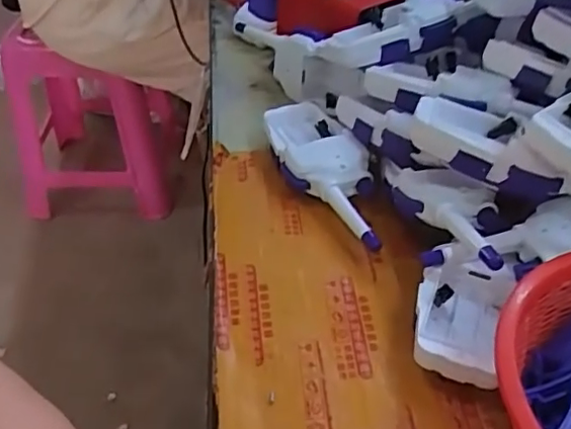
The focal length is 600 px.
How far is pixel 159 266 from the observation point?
1538mm

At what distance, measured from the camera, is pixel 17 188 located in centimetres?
160.0

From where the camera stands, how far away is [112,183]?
1.474 metres

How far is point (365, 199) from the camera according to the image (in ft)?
1.506

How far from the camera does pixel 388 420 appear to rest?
0.331 m

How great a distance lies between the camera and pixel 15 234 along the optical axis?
1.660 metres

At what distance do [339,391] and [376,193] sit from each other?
16.6cm

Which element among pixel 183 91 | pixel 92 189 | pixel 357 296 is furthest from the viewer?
pixel 92 189

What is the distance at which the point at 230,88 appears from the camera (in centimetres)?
61.6

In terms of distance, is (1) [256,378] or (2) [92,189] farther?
(2) [92,189]

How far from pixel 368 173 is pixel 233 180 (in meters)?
0.111

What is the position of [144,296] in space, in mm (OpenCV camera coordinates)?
(-378, 221, 1610)

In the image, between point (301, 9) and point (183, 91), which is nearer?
point (301, 9)

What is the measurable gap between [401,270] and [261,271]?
0.098 m

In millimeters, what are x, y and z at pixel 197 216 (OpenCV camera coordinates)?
(-207, 4, 1422)

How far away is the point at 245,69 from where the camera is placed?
63.4 cm

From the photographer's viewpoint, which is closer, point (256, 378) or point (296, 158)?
point (256, 378)

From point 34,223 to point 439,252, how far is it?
143.7 cm

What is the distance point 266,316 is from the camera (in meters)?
0.382

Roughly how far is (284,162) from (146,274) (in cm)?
117.3

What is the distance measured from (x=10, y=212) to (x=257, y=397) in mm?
1501

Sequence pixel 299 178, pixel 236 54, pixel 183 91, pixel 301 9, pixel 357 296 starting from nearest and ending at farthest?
pixel 357 296 < pixel 299 178 < pixel 301 9 < pixel 236 54 < pixel 183 91

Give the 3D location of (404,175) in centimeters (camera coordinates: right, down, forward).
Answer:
(8.5, -2.8, 42.9)
